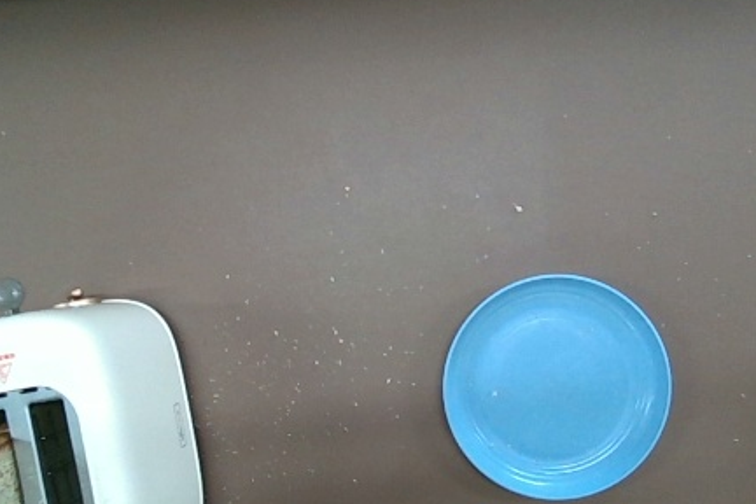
Bucketing x into two bins where bin 0 is the right half, which does the toaster fall in, column 0 or column 1?
A. column 1
B. column 0
A. column 1
Because of the toaster, which side of the frame is the risky lane, left or right?
A. right
B. left
B. left
